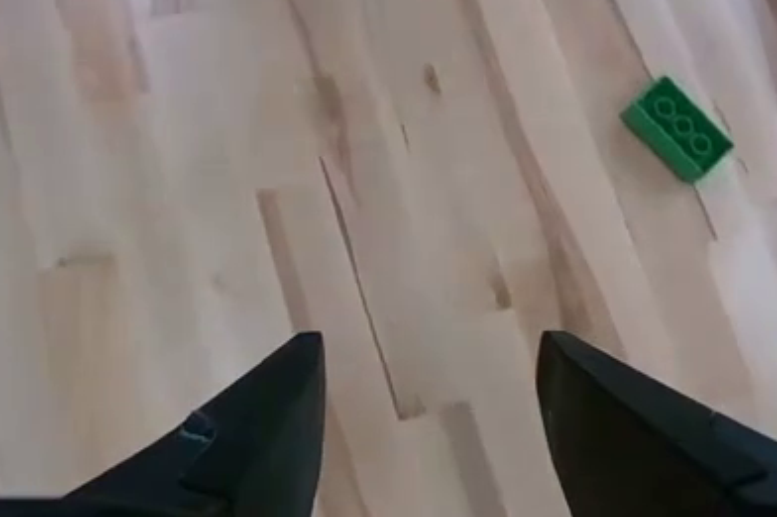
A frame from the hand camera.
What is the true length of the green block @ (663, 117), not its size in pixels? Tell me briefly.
Probably 0.064 m.
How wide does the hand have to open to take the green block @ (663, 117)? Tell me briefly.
About 0.038 m, judging by the image.
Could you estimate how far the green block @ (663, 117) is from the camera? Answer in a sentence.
It's roughly 0.406 m from the lens.
